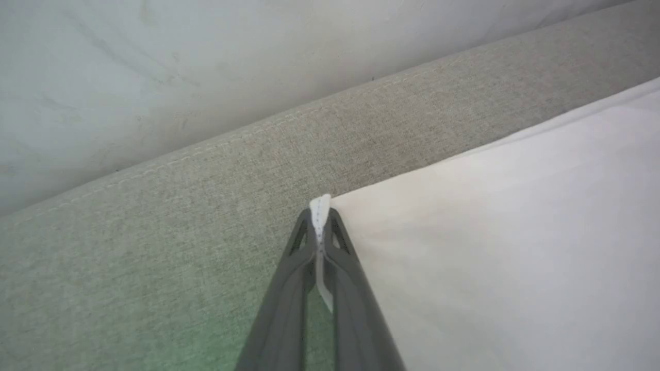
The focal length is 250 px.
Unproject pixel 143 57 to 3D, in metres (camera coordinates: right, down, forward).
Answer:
(-0.119, -0.079, 0.159)

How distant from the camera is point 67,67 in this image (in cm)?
14.6

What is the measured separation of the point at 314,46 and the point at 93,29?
5.39 inches

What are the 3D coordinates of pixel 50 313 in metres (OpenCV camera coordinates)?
(-0.127, 0.061, 0.108)

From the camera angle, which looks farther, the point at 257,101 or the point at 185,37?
the point at 257,101

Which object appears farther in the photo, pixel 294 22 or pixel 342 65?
pixel 342 65

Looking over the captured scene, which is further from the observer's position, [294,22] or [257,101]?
[257,101]

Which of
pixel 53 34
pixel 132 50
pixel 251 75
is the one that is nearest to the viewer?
pixel 53 34

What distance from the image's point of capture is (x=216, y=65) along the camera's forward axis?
18.3 cm

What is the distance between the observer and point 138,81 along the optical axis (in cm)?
17.2

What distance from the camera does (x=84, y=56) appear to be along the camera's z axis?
145 mm

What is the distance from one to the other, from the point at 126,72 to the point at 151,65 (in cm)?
1.7

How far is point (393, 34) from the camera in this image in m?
0.212

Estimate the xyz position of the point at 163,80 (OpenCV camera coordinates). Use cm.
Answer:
(-11.8, -7.1, 17.9)

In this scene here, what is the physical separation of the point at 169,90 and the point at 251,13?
0.086m

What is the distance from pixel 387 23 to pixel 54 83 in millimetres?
234

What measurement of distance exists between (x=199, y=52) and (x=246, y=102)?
5.9 cm

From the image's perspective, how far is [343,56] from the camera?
21.6 centimetres

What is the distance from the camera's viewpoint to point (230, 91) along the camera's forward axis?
20.8cm

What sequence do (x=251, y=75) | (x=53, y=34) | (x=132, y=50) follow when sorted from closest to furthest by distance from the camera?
(x=53, y=34) < (x=132, y=50) < (x=251, y=75)

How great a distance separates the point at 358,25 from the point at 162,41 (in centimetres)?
13.6

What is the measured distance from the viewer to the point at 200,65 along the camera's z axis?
7.05 inches

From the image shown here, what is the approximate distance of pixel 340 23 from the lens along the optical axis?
185 mm
